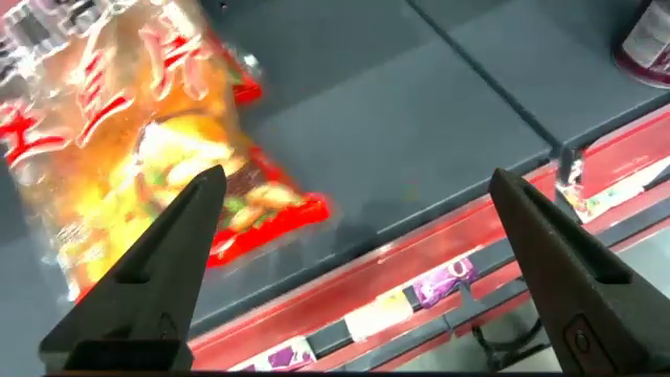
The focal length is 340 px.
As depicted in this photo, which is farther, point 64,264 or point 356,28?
point 356,28

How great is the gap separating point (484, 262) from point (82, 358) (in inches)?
24.09

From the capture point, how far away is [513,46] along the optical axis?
0.271 meters

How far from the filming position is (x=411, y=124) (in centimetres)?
25.5

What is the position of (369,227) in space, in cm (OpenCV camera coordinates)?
(2.2, 2.0, 22.3)

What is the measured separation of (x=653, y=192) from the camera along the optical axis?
61.9cm

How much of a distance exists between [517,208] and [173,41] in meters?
0.200

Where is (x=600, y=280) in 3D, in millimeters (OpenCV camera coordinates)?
(63, 20, 81)

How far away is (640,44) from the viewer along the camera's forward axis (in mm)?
226

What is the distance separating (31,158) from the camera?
214mm

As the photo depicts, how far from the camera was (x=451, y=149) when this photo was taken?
239 millimetres

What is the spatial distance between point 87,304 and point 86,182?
0.160 meters

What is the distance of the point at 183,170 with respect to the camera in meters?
0.192

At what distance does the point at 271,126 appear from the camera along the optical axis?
277 mm

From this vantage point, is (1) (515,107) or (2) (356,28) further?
(2) (356,28)

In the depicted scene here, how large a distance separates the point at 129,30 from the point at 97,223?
112 millimetres

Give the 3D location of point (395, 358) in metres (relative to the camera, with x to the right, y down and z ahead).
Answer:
(0.157, 0.422, 0.901)

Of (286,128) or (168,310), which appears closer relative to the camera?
(168,310)

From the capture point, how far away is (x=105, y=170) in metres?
0.195

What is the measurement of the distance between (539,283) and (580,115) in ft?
0.625

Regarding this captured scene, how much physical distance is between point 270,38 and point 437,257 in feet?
0.816

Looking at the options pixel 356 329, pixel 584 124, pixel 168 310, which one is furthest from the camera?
pixel 356 329

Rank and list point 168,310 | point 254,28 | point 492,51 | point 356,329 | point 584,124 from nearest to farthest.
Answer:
1. point 168,310
2. point 584,124
3. point 492,51
4. point 254,28
5. point 356,329
